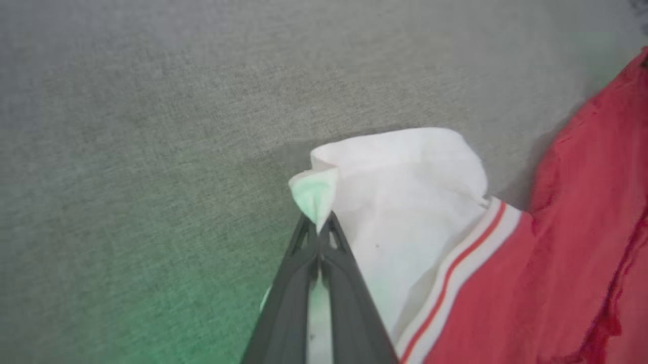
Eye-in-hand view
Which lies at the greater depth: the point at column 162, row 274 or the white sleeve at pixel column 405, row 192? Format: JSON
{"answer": "white sleeve at pixel column 405, row 192"}

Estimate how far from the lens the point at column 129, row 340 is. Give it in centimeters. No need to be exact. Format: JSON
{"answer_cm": 9}

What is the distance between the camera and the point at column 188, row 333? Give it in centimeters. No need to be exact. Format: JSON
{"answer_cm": 10}

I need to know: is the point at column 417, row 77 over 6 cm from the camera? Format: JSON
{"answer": true}

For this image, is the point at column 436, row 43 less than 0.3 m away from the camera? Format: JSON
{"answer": true}

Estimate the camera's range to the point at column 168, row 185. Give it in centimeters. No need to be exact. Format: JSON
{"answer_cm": 11}

